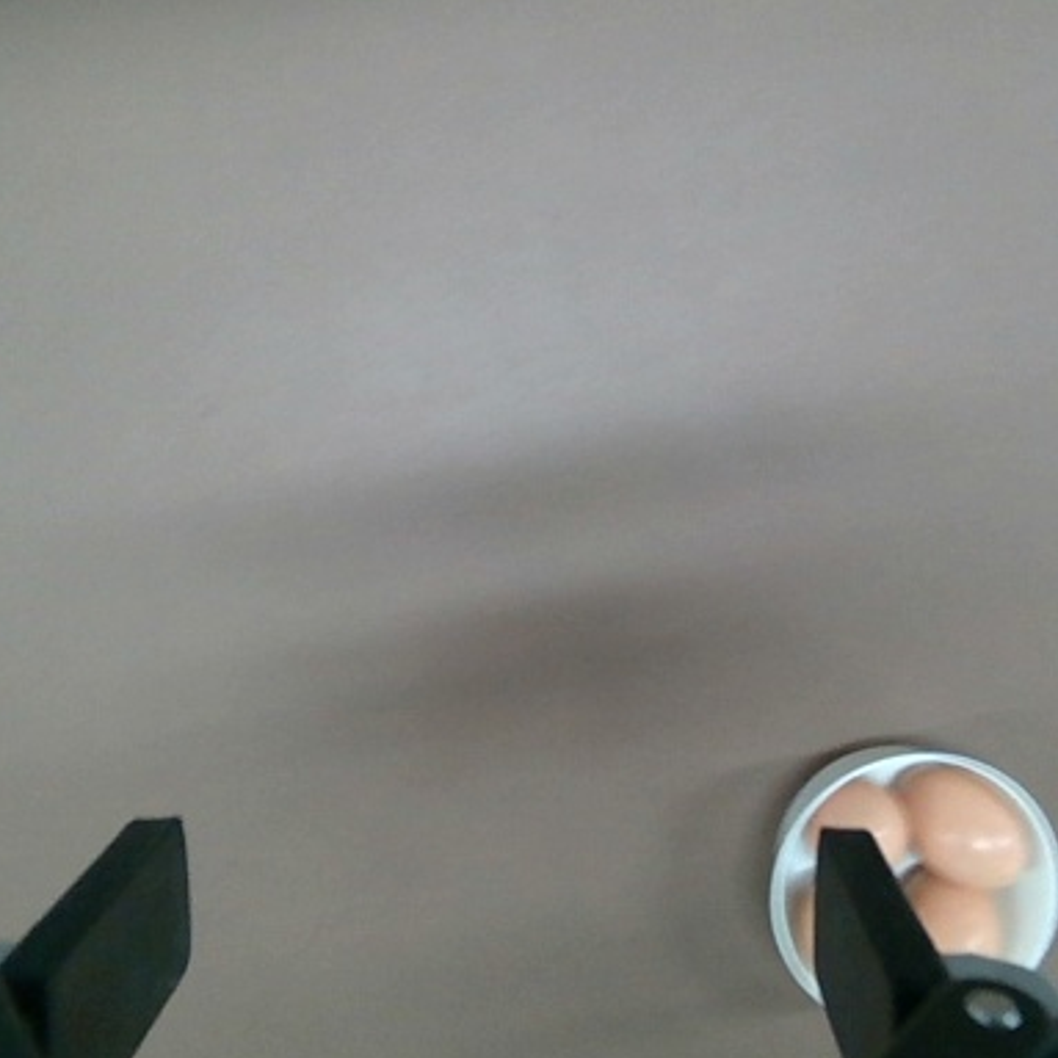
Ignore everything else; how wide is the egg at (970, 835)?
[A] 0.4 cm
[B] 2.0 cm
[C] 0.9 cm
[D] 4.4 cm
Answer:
D
